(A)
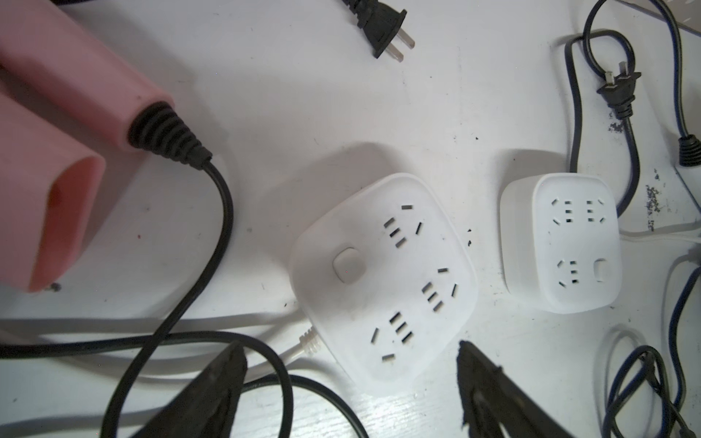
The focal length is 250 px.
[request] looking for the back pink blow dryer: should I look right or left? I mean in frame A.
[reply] Left
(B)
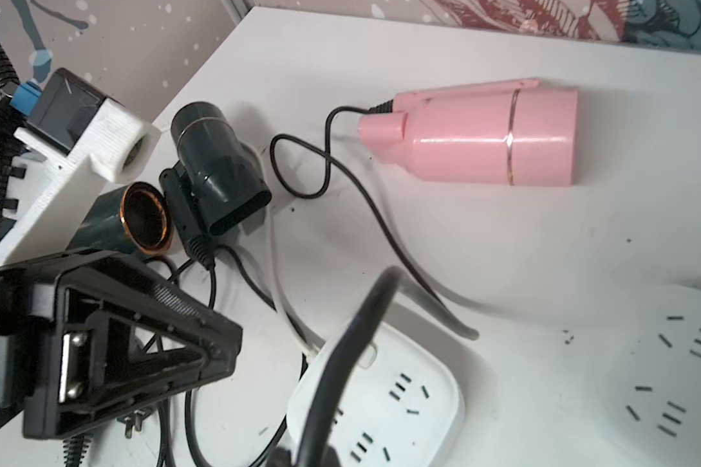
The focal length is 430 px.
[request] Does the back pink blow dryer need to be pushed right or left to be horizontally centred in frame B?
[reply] Left
